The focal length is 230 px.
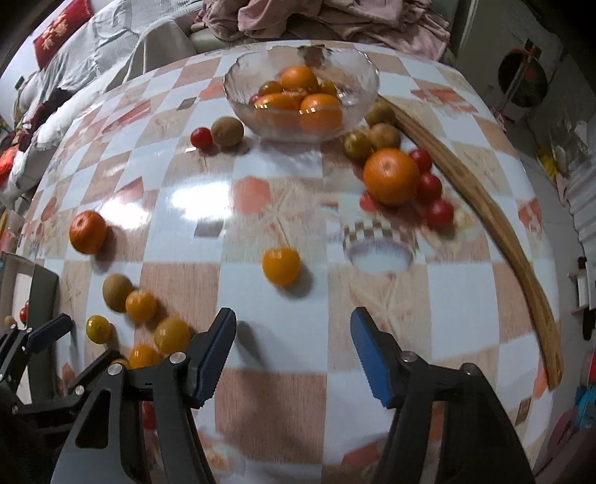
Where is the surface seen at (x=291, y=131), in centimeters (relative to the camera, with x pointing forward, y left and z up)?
(13.9, 0.1, 8.3)

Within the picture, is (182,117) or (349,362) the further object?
(182,117)

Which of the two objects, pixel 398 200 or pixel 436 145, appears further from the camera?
pixel 436 145

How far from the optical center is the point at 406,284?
0.415 feet

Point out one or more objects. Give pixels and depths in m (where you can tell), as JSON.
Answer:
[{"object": "glass bowl", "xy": [238, 80]}, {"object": "lone yellow tomato", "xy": [281, 266], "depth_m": 0.118}]

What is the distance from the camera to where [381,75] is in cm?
20.2

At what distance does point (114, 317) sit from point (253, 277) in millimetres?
116

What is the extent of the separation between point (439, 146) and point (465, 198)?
0.163ft

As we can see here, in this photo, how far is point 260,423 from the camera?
4.13 inches

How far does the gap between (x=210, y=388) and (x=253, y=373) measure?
5.7 centimetres

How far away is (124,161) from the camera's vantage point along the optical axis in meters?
0.181

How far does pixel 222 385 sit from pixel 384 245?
0.427ft

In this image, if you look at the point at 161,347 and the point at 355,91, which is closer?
the point at 161,347

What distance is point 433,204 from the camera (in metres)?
0.129

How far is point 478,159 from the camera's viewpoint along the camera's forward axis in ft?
0.509

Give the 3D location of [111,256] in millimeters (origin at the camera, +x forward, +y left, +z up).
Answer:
(145, 149, -2)

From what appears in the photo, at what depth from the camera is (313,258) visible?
13.6 cm

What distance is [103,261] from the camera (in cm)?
14.5
